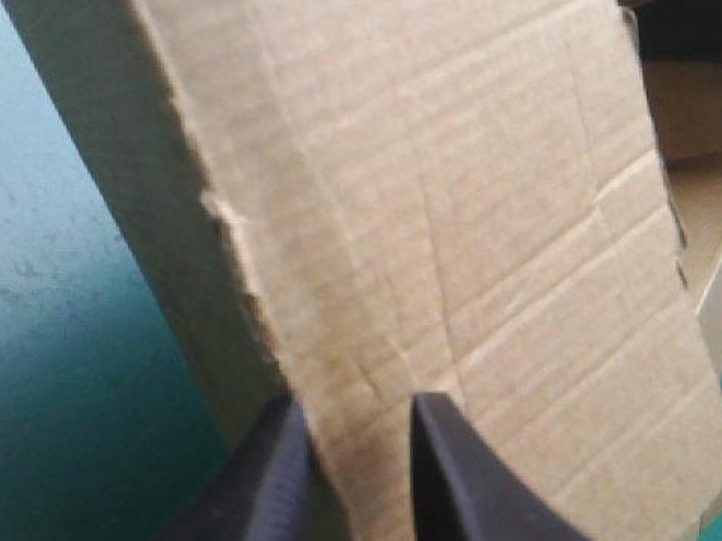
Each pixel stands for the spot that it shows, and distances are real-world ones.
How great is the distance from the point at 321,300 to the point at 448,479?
46 millimetres

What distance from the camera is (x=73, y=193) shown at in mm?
382

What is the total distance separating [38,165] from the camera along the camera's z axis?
1.243 ft

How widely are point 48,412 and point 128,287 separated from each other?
75mm

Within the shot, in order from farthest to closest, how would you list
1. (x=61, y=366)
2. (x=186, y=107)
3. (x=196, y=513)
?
(x=61, y=366)
(x=186, y=107)
(x=196, y=513)

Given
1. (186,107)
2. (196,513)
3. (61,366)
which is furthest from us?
(61,366)

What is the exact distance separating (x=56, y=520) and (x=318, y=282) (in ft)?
0.791

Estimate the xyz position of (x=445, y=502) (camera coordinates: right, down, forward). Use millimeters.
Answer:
(10, 27, 87)

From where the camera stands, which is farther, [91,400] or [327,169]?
[91,400]

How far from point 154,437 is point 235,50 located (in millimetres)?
263

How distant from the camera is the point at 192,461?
13.94 inches

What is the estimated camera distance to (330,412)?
12.9cm

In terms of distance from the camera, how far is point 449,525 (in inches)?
3.14

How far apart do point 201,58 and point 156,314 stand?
0.901 feet

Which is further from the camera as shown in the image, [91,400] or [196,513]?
[91,400]

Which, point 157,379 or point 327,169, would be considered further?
point 157,379

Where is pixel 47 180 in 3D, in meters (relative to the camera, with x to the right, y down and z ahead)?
(-0.159, -0.046, 0.378)

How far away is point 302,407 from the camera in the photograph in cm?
11.1

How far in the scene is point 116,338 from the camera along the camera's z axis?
0.360 meters

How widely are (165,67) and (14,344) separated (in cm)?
25.6

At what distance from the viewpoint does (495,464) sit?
0.091 metres

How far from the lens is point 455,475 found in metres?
0.090

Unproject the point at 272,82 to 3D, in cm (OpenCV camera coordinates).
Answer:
(-1.5, -3.3, 12.9)
